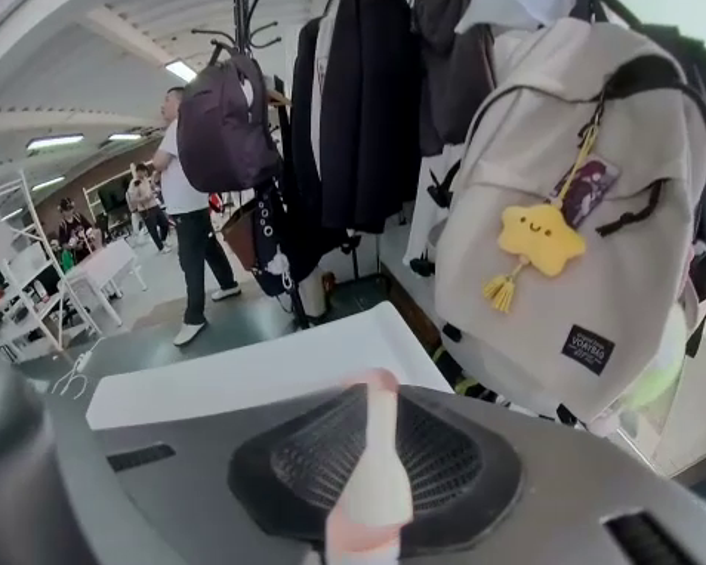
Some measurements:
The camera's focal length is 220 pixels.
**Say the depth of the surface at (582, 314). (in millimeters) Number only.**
130

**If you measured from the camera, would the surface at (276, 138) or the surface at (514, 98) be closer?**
surface at (514, 98)

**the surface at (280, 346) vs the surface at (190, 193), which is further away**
surface at (190, 193)

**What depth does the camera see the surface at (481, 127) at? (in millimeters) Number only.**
195

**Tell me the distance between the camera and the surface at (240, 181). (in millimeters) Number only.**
612

